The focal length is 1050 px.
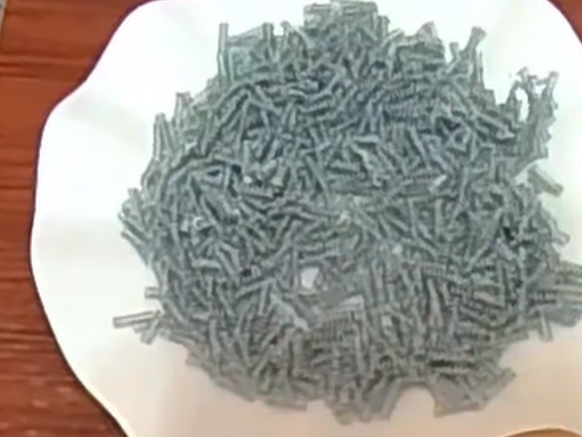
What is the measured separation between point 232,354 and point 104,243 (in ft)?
0.168

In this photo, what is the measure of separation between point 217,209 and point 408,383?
7.7cm

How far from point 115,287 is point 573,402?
13.1 centimetres

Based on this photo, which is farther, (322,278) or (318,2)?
(318,2)

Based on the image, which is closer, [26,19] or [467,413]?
[467,413]

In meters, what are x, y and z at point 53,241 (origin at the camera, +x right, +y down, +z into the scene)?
(-0.068, 0.006, 0.305)

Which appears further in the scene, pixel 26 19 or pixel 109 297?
pixel 26 19

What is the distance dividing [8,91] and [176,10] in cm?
6.3

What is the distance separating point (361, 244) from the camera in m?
0.320

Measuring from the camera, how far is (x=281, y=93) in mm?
336

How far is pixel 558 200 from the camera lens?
1.069 feet

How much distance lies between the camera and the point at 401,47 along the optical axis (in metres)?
0.345

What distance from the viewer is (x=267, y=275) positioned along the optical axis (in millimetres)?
315

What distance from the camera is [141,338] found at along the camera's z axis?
0.298 metres

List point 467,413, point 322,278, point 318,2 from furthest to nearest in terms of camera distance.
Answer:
1. point 318,2
2. point 322,278
3. point 467,413

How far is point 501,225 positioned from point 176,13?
0.127 meters

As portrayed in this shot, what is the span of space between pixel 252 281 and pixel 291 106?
60 millimetres

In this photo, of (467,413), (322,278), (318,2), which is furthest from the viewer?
(318,2)

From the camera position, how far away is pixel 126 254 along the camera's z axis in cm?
31.1

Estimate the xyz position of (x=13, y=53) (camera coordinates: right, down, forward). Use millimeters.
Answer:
(-96, -57, 366)

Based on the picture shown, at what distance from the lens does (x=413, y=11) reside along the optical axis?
0.354 m

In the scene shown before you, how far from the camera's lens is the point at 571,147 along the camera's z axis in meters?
0.331

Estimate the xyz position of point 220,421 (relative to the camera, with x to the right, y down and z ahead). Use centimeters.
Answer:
(-1.9, 5.4, 28.7)
